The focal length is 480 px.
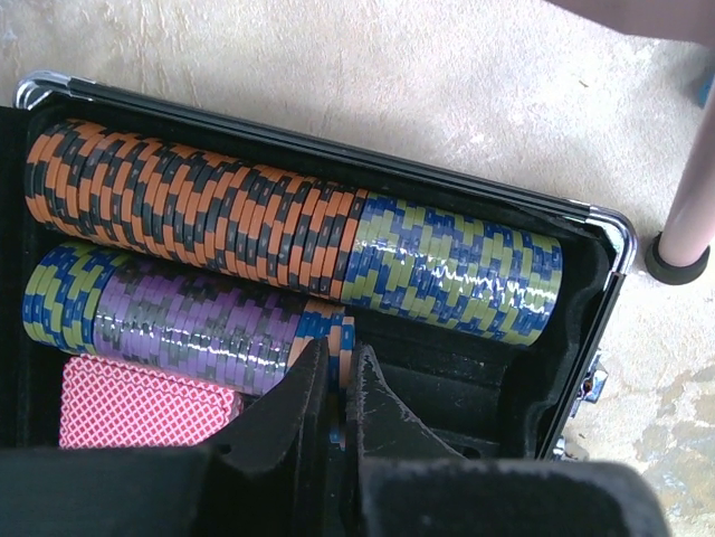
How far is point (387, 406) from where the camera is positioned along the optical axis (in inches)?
3.60

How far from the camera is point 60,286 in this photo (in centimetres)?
16.1

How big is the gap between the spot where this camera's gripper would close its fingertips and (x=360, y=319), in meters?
0.04

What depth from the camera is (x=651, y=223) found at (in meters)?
0.19

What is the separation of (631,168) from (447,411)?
0.12m

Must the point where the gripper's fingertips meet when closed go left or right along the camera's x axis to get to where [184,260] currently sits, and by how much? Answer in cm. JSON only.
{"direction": "left", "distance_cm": 5.2}

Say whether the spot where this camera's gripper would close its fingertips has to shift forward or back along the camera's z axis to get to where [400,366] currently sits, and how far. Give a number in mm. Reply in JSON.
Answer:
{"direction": "forward", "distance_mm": 50}

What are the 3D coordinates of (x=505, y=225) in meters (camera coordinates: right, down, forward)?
(0.051, -0.015, 0.163)

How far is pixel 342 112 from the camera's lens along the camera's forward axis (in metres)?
0.18

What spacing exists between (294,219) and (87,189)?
0.212 feet

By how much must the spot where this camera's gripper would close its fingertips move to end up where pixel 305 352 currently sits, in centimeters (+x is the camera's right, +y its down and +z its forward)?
(-0.9, -0.3, -2.0)

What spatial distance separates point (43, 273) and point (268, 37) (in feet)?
0.38

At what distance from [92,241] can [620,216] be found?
6.85 inches

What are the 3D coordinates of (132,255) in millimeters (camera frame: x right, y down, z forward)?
(-80, -5, 172)

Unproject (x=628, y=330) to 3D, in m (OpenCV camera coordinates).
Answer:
(0.114, 0.026, 0.198)

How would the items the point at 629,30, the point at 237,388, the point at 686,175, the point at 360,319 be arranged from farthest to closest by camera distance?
the point at 360,319, the point at 237,388, the point at 686,175, the point at 629,30

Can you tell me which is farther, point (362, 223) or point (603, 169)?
point (603, 169)

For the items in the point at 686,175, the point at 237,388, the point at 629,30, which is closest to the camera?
the point at 629,30

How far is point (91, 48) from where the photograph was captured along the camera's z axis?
7.20 inches

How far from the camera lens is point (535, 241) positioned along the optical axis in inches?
6.09

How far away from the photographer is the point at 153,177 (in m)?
0.15

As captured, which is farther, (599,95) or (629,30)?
(599,95)

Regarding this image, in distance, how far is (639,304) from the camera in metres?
0.19

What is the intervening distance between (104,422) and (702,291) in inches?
9.80

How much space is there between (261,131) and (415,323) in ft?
0.30

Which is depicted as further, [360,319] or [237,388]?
[360,319]

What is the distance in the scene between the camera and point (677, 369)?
20.1 centimetres
